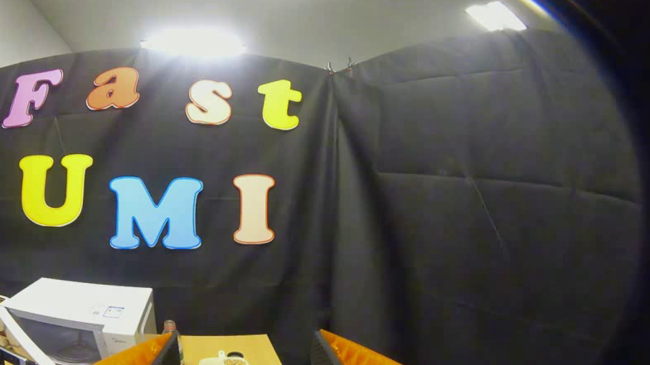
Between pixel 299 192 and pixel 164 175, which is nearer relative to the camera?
pixel 164 175

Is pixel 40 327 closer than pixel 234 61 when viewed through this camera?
Yes

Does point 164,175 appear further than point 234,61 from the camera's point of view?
No

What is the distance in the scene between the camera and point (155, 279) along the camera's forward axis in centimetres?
70.2

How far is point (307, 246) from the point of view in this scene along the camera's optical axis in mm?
994

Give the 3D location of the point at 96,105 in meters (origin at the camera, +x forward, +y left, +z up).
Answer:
(0.685, 0.807, 0.394)

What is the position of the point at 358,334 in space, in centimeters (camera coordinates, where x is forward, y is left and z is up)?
(70.5, -14.2, -52.5)

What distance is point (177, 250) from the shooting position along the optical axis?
0.763m

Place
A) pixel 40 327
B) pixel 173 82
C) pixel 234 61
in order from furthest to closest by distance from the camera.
pixel 234 61 > pixel 173 82 > pixel 40 327

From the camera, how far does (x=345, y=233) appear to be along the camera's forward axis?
0.917 m

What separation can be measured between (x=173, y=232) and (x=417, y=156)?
0.854 metres

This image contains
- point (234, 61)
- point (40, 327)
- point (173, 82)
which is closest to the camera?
point (40, 327)

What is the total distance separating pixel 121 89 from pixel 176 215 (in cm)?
62.8

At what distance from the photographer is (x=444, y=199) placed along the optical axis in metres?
0.689

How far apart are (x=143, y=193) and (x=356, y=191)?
0.758 m

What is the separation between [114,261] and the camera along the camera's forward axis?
0.638 m

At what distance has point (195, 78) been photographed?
0.919m

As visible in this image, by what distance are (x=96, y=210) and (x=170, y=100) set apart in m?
0.547

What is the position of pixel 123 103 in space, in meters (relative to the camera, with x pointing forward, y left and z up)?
(0.743, 0.710, 0.386)

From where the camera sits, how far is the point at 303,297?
36.42 inches

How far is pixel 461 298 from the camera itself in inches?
21.48

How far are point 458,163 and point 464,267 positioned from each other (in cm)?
30.9

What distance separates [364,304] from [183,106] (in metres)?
1.023
